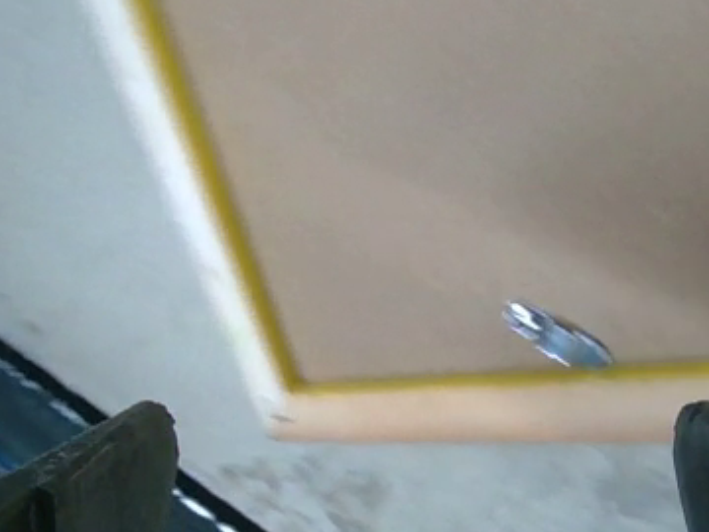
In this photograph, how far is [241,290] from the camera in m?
0.237

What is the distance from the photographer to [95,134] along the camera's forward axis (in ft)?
0.892

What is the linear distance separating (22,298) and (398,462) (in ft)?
0.567

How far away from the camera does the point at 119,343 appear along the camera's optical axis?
1.020 feet

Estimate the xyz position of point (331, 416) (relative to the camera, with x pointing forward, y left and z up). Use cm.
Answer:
(23.1, 0.6, -4.1)

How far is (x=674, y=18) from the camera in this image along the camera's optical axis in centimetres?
14.6

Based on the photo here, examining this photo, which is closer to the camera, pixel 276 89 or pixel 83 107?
pixel 276 89

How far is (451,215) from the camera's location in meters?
0.190

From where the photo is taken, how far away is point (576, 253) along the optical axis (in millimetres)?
174

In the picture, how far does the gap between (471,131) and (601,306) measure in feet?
0.149

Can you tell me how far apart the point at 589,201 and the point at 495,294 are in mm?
33

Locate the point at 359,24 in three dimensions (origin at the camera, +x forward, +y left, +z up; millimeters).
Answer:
(186, -2, 51)

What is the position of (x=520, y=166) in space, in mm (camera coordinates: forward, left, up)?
(174, -34, 20)

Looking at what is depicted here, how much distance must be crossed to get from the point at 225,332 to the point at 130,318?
46mm

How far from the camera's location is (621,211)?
0.165 metres

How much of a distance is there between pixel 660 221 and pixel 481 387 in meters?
0.063

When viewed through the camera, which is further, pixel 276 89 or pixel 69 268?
pixel 69 268

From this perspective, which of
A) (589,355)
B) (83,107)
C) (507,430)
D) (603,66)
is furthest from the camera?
(83,107)

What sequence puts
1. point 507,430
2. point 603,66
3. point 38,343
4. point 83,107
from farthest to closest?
point 38,343, point 83,107, point 507,430, point 603,66

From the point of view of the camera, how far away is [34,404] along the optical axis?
361 millimetres

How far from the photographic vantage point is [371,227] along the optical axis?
0.673ft

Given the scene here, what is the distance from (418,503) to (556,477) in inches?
2.02

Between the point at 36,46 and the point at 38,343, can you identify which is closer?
the point at 36,46
